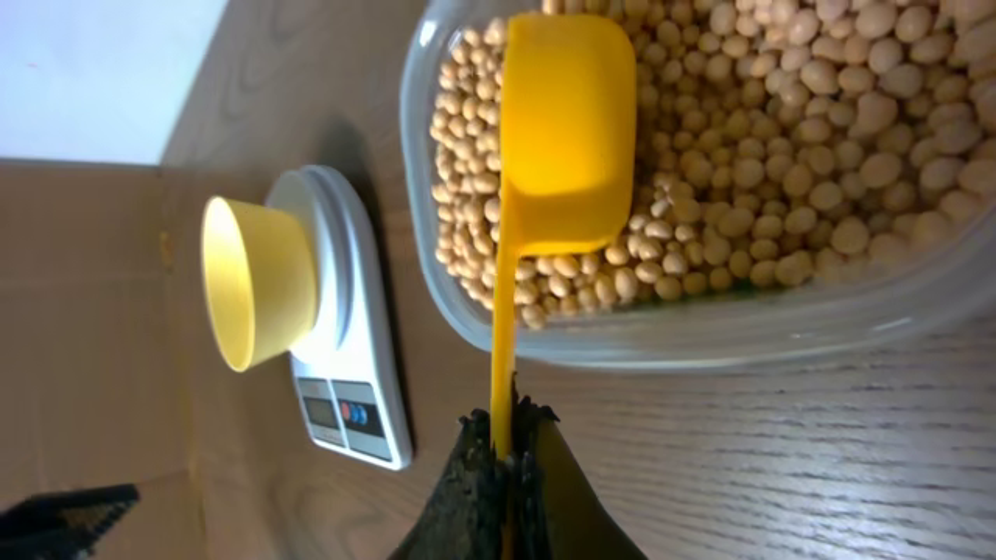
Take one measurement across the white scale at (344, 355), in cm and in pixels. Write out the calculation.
True size ≈ 21.4 cm
Opposite edges: (309, 166), (360, 459)
Size in pixels = sqrt((360 - 309)^2 + (459 - 166)^2) = 297 px
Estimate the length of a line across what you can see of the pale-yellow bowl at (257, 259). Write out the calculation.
True size ≈ 10.0 cm
Opposite edges: (249, 204), (271, 356)
Size in pixels = sqrt((271 - 249)^2 + (356 - 204)^2) = 154 px
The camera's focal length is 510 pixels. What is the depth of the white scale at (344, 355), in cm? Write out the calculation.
Depth = focal length * true size / size in pixels = 510 * 21.4 / 297 = 36.7 cm
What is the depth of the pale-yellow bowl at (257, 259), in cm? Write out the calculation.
Depth = focal length * true size / size in pixels = 510 * 10.0 / 154 = 33.1 cm
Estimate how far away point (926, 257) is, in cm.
8.2
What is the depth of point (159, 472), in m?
0.950
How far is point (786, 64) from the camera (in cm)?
11.0
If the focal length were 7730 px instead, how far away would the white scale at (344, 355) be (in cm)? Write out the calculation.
Depth = focal length * true size / size in pixels = 7730 * 21.4 / 297 = 557.0 cm
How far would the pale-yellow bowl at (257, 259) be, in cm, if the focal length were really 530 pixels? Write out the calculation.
Depth = focal length * true size / size in pixels = 530 * 10.0 / 154 = 34.4 cm
